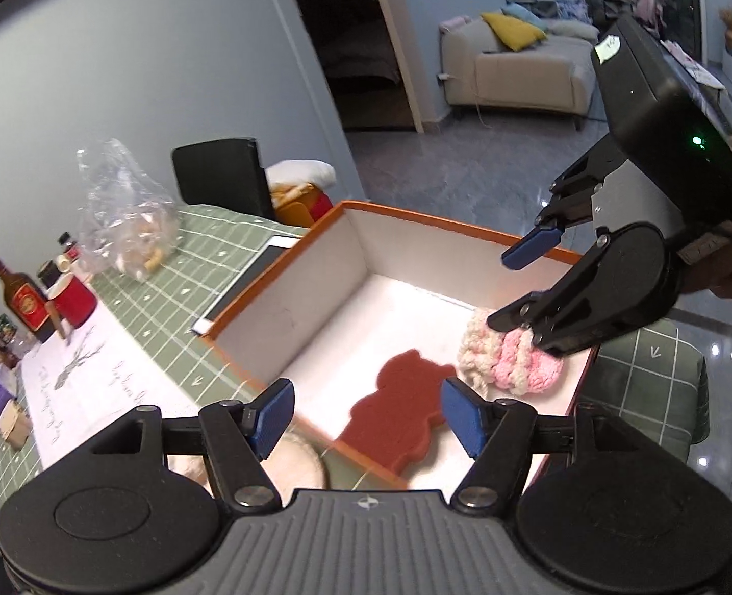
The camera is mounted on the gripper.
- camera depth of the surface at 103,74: 74 cm
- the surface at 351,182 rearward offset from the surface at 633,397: 145 cm
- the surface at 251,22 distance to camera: 105 cm
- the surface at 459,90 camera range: 220 cm
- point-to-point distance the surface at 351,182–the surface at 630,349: 157 cm
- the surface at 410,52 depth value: 201 cm
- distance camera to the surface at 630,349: 30 cm
